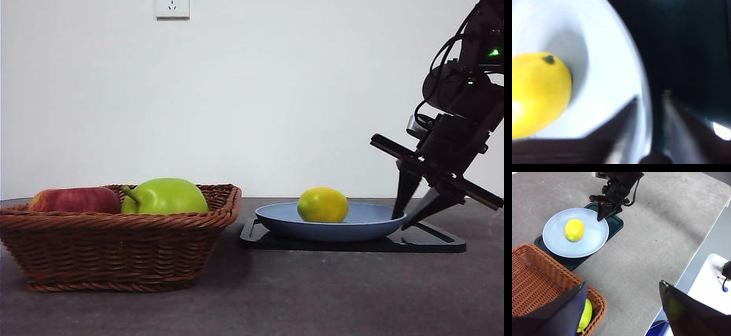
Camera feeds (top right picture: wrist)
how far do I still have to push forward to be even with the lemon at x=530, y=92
About 1.0 cm, forward only.
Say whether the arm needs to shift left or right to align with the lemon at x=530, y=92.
Left, that's it.
